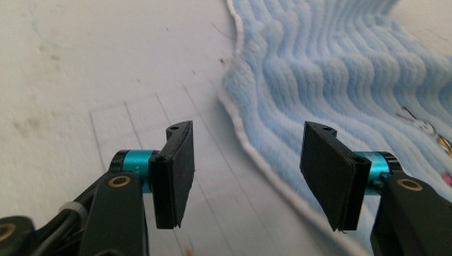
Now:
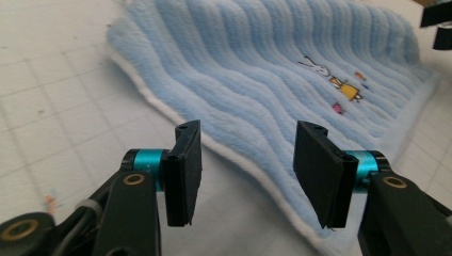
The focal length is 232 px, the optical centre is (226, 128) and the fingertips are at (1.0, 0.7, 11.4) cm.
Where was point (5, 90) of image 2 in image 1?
[142, 124]
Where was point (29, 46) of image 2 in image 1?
[157, 80]
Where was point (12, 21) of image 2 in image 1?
[142, 55]
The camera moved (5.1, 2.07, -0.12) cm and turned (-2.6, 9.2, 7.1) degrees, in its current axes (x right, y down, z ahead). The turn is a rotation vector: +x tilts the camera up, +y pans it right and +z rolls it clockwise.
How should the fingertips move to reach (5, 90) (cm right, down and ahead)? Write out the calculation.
Same point in image 1: (142, 124)
Lens distortion: small
Corrected for the turn = (142, 124) rotated by (2.6, -9.2, -7.1) degrees = (96, 126)
Disparity in x = 96 - 5 = 91 px
Pixels from centre = 96 - 226 = -130 px
Depth = (focal length · move right - pixels from centre · move ahead) / disparity = (232 · 5.1 - (-130) · (-0.12)) / 91 = (1183.2 - 15.6) / 91 = 1167.6 / 91 = 12.8 cm
Right of the camera = (x - centre x) · depth / focal length = (5 - 226) · 12.8 / 232 = -12.2 cm
Down from the camera = (y - centre y) · depth / focal length = (90 - 128) · 12.8 / 232 = -2.1 cm
Offset = (right, down, depth) - fingertips = (-12.2, -2.1, 12.8) - (1.0, 0.7, 11.4) = (-13.2, -2.8, 1.4) cm
Between the fingers? no
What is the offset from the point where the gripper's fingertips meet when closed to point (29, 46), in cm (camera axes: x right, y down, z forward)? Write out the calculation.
Same point in image 1: (157, 80)
Lens distortion: small
Corrected for the turn = (157, 80) rotated by (2.6, -9.2, -7.1) degrees = (106, 77)
Disparity in x = 106 - 29 = 77 px
Pixels from centre = 106 - 226 = -120 px
Depth = (focal length · move right - pixels from centre · move ahead) / disparity = (232 · 5.1 - (-120) · (-0.12)) / 77 = (1183.2 - 14.4) / 77 = 1168.8 / 77 = 15.2 cm
Right of the camera = (x - centre x) · depth / focal length = (29 - 226) · 15.2 / 232 = -12.9 cm
Down from the camera = (y - centre y) · depth / focal length = (46 - 128) · 15.2 / 232 = -5.4 cm
Offset = (right, down, depth) - fingertips = (-12.9, -5.4, 15.2) - (1.0, 0.7, 11.4) = (-13.9, -6.1, 3.8) cm
Between the fingers? no
